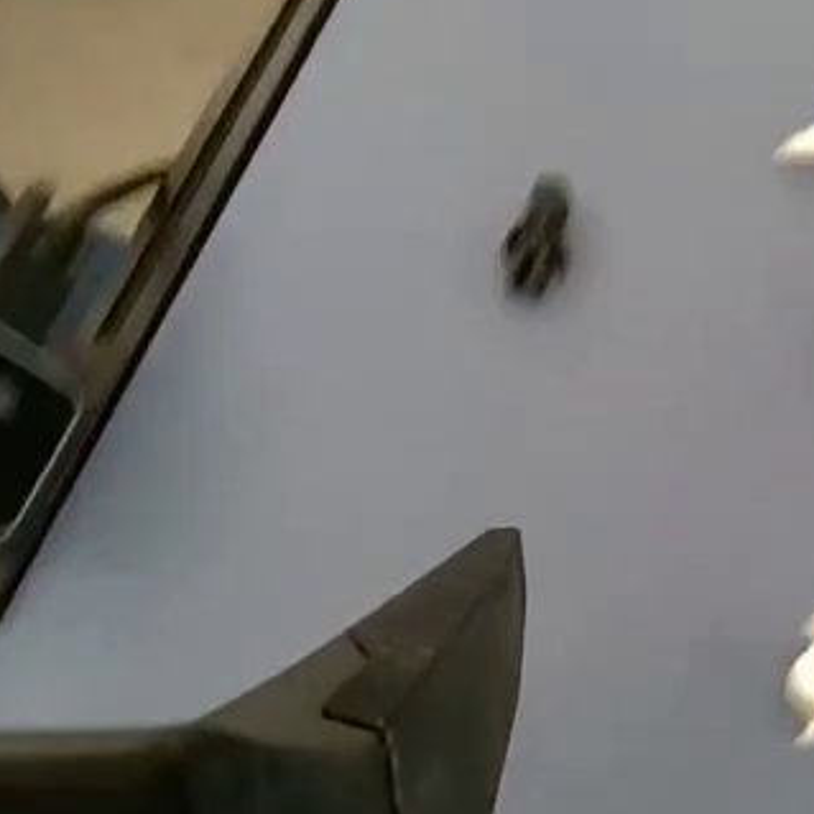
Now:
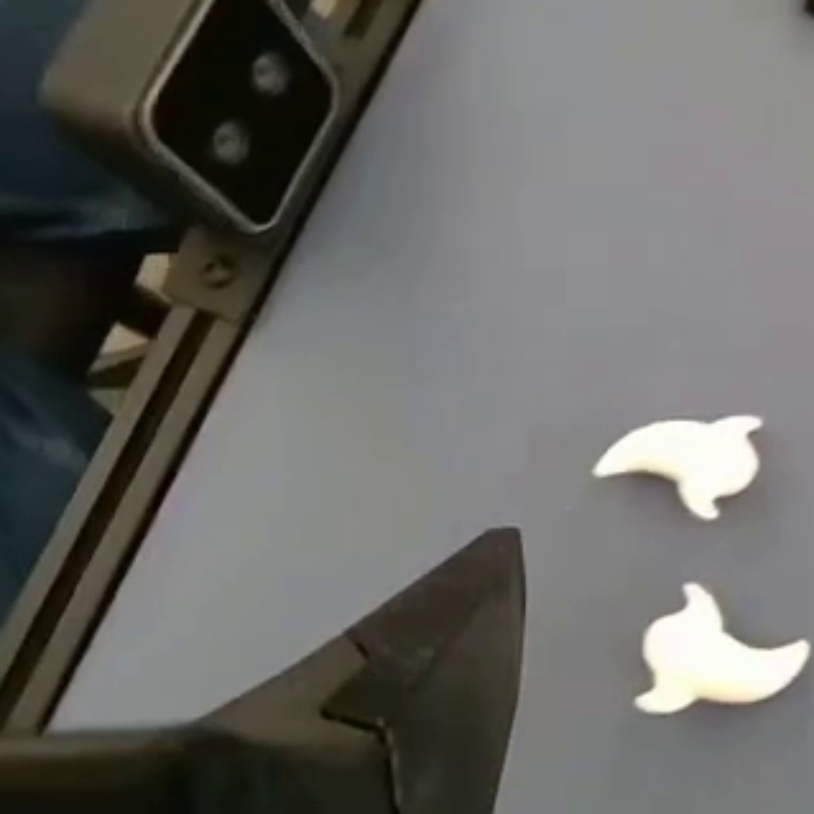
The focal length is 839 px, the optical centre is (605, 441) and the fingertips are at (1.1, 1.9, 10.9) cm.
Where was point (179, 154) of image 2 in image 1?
out of view
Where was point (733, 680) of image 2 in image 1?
out of view
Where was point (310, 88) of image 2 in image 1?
[42, 406]
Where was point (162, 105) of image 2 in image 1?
out of view
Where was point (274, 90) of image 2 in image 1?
[2, 415]
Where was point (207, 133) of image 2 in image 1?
out of view
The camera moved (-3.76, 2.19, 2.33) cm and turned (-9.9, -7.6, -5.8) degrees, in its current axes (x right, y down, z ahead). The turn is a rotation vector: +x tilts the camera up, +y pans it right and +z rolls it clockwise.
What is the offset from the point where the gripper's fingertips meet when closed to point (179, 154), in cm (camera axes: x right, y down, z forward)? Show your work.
Match in image 1: out of view, so can't triangulate
Depth by eye ≈ 16.2 cm
Right of the camera = (x − centre x) × depth ÷ focal length = (179 − 605) × 16.2 ÷ 839 = -8.2 cm
Down from the camera = (y − centre y) × depth ÷ focal length = (154 − 441) × 16.2 ÷ 839 = -5.5 cm
Offset = (right, down, depth) − fingertips = (-8.2, -5.5, 16.2) − (1.1, 1.9, 10.9) = (-9.3, -7.4, 5.3) cm
Between the fingers? no
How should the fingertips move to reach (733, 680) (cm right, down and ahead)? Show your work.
Match in image 1: out of view, so can't triangulate
Depth by eye ≈ 16.1 cm
Right of the camera = (x − centre x) × depth ÷ focal length = (733 − 605) × 16.1 ÷ 839 = 2.5 cm
Down from the camera = (y − centre y) × depth ÷ focal length = (680 − 441) × 16.1 ÷ 839 = 4.6 cm
Offset = (right, down, depth) − fingertips = (2.5, 4.6, 16.1) − (1.1, 1.9, 10.9) = (1.4, 2.7, 5.2) cm
Between the fingers? no
